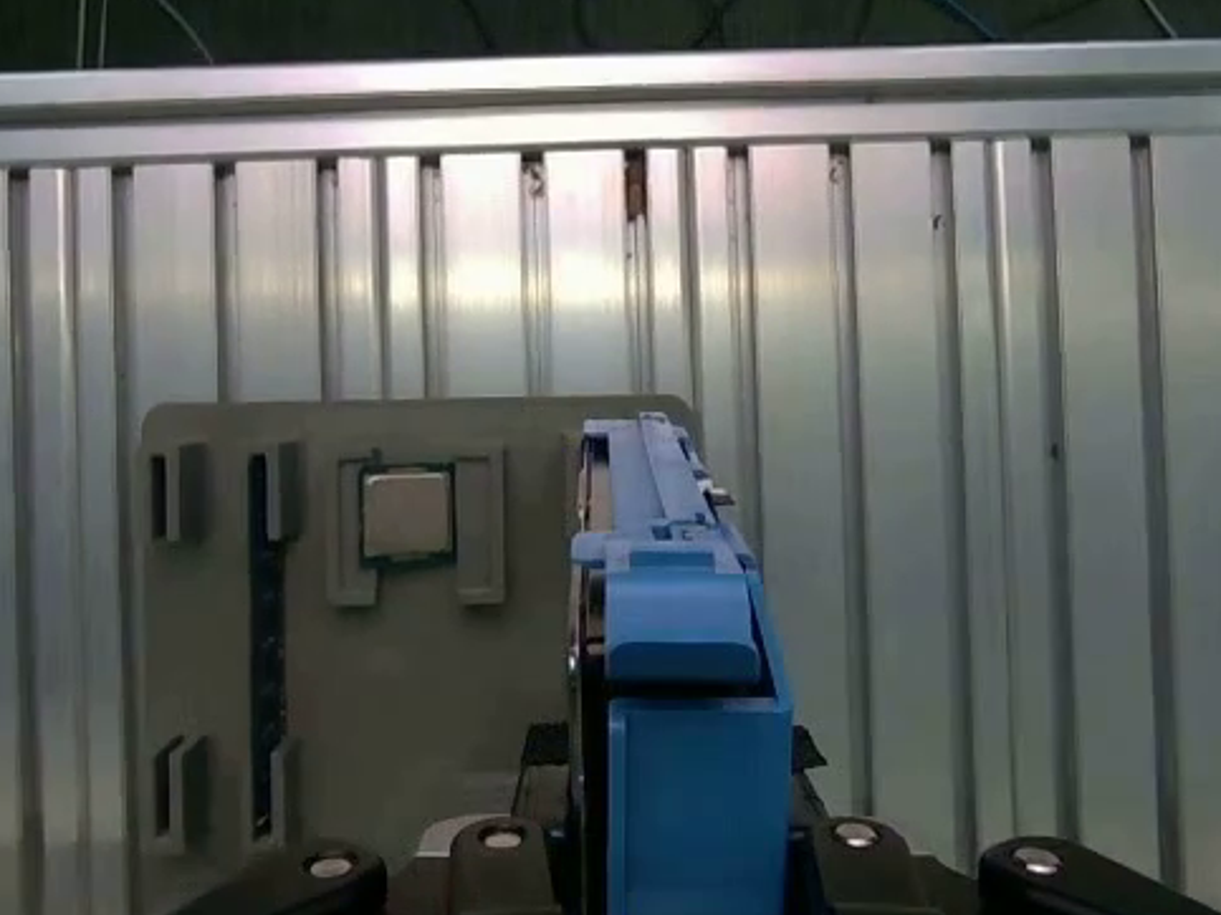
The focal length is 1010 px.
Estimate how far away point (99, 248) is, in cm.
38.7
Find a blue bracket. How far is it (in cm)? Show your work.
Pixel: (698, 751)
Opposite edges: (607, 679), (781, 662)
Size in pixels = √((781 − 607)² + (679 − 662)²) = 175 px
True size ≈ 2.1 cm
Distance from the camera = focal length × true size ÷ size in pixels = 1010 × 2.1 ÷ 175 = 12.1 cm
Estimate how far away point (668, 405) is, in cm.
38.2
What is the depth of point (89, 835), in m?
0.38
